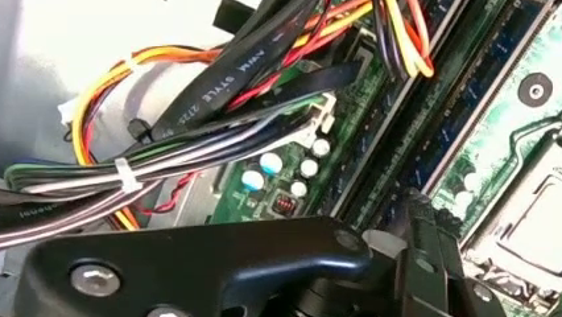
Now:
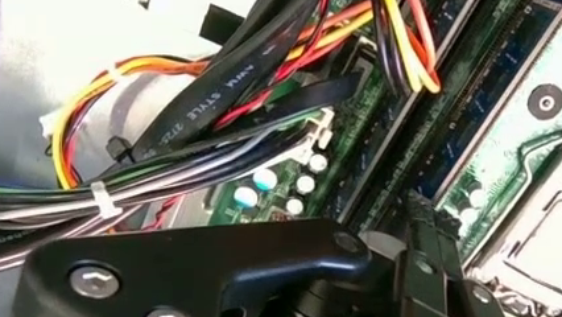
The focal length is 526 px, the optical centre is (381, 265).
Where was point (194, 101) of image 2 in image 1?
[210, 84]
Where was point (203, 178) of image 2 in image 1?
[217, 156]
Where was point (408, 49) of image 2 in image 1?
[404, 38]
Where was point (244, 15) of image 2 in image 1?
[255, 6]
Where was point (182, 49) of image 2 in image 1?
[195, 39]
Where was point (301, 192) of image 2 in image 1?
[305, 175]
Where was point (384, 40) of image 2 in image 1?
[383, 30]
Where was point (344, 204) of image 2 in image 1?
[345, 184]
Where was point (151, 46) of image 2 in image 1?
[166, 36]
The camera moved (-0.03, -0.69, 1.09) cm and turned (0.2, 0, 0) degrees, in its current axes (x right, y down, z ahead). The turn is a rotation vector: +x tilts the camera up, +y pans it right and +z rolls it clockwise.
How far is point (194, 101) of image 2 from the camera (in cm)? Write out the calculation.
Same point in image 1: (210, 84)
Lens distortion: small
Corrected for the turn = (210, 84) rotated by (-0.2, 0, 0) degrees = (210, 86)
Parallax in x = 210 - 194 = 16 px
Pixels from centre = 210 - 381 = -171 px
Depth = (focal length · move right - pixels from centre · move ahead) / parallax = (526 · (-0.03) - (-171) · 1.09) / 16 = (-15.78 - (-186.39)) / 16 = 170.61 / 16 = 10.7 cm
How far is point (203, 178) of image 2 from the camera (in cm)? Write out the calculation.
Same point in image 1: (217, 156)
Lens distortion: small
Corrected for the turn = (217, 156) rotated by (-0.2, 0, 0) degrees = (217, 158)
Parallax in y = 158 - 178 = -20 px
Pixels from centre = 158 - 265 = -107 px
Depth = (focal length · move down - pixels from centre · move ahead) / parallax = (526 · (-0.69) - (-107) · 1.09) / (-20) = (-362.94 - (-116.63)) / (-20) = -246.31 / (-20) = 12.3 cm
